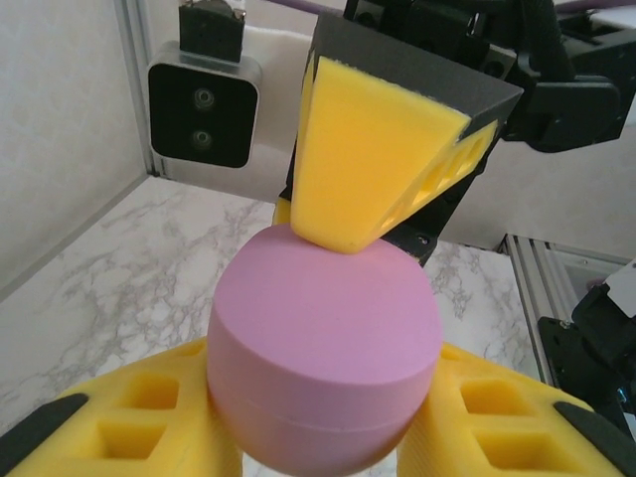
| Distance (the rounded purple plastic pebble-shaped case at (322, 329), pixel (394, 338)) | 1.1 centimeters |
| the rounded purple plastic pebble-shaped case at (322, 329) depth from viewpoint | 5.5 centimeters |
| pixel (527, 305) camera distance | 60.1 centimeters |
| distance from camera to pixel (394, 338) | 5.8 centimeters |
